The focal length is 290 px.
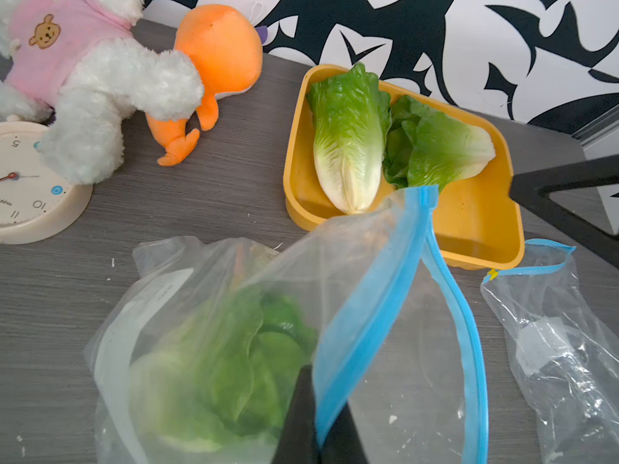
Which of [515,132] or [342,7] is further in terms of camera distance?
[515,132]

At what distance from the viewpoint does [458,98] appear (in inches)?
23.43

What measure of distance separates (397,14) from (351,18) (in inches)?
2.89

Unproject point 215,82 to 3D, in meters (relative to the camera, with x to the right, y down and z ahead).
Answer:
(-0.122, -0.182, 0.371)

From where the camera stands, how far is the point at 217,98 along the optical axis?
0.399 m

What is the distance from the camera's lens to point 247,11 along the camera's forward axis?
442 millimetres

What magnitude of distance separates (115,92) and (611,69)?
82.6 cm

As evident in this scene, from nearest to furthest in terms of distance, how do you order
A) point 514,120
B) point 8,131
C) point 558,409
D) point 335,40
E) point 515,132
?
point 8,131
point 558,409
point 335,40
point 515,132
point 514,120

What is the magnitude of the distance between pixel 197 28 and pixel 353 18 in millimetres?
252

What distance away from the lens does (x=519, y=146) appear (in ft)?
1.948

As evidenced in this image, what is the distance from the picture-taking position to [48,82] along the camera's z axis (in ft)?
1.009

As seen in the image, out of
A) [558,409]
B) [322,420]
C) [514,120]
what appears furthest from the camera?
[514,120]

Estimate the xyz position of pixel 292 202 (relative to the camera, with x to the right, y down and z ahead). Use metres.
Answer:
(-0.019, -0.034, 0.350)

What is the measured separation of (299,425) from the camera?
71 mm

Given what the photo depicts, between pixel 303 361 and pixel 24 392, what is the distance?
27.4 cm

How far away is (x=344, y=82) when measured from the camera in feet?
1.178

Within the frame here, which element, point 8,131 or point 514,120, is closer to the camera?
point 8,131

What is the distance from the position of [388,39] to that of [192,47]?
1.071 feet

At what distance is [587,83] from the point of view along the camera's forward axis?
559mm

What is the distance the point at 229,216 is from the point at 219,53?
19.0cm

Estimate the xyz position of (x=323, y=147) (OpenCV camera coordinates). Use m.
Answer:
(0.019, -0.106, 0.380)

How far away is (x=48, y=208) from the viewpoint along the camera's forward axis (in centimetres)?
30.2

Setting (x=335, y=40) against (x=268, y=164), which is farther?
(x=335, y=40)
